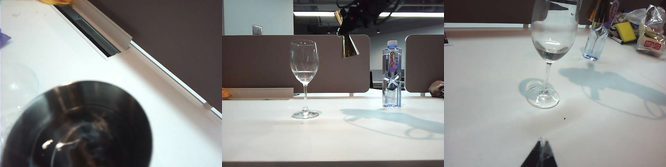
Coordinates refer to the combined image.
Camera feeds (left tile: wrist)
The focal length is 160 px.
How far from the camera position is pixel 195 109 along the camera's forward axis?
46.5 centimetres

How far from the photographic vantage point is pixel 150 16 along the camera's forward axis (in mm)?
483

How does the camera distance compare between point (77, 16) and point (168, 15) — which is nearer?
point (168, 15)

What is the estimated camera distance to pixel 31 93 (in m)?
0.366

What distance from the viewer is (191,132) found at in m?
0.410

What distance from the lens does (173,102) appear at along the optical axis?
18.20 inches

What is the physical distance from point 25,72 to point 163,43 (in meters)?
0.398

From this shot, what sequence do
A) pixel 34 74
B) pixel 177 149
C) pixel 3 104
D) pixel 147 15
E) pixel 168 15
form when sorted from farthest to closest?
pixel 147 15 → pixel 168 15 → pixel 34 74 → pixel 177 149 → pixel 3 104

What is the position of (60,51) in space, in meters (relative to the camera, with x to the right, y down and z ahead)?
(-0.158, -0.096, 0.480)

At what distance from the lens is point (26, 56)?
432mm

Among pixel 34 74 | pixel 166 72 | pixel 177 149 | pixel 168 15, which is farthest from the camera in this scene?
pixel 166 72

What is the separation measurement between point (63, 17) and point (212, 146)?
0.631 meters

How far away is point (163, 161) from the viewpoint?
342 mm

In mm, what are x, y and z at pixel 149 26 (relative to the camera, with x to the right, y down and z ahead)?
(115, -179, 500)

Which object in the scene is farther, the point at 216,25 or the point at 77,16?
the point at 77,16

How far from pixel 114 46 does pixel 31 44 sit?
0.263 meters

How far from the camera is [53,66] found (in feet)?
1.424

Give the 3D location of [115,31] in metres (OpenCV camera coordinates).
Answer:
(0.008, -0.186, 0.571)

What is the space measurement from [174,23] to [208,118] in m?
0.287

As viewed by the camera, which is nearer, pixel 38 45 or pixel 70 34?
pixel 38 45

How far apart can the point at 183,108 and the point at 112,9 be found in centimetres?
42.1

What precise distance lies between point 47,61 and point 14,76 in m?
0.092

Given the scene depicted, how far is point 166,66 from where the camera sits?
1.700 feet
